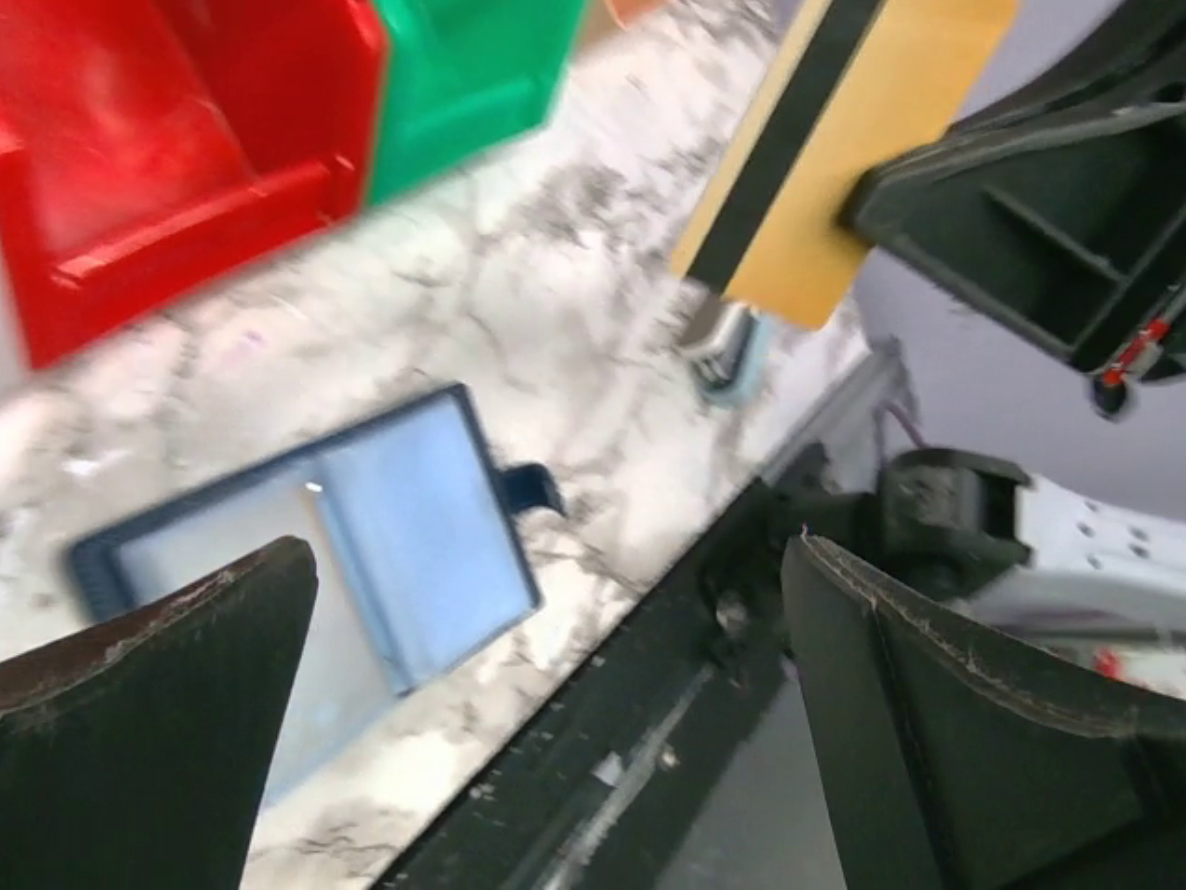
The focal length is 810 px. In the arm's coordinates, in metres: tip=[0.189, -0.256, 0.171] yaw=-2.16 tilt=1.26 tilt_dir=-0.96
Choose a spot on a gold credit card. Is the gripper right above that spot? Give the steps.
Gold credit card: at (881, 60)
Going straight down, the gripper lands at: (180, 586)
Offset right in the image ≈ 0.045 m
Offset up in the image ≈ 0.106 m
Image right, in the arm's axes = (cos(yaw), sin(yaw)) = (cos(-2.16), sin(-2.16)) = (-0.556, -0.831)
Image up, in the arm's axes = (-sin(yaw), cos(yaw)) = (0.831, -0.556)
Move = offset right * image right + offset up * image up = 0.045 * (-0.556, -0.831) + 0.106 * (0.831, -0.556) = (0.063, -0.096) m
Target = tip + move = (0.189, -0.256) + (0.063, -0.096) = (0.252, -0.352) m
Length of the move = sqrt(0.063^2 + (-0.096)^2) = 0.115 m
Lined up (within 0.02 m)? 0.115 >= 0.02, so no
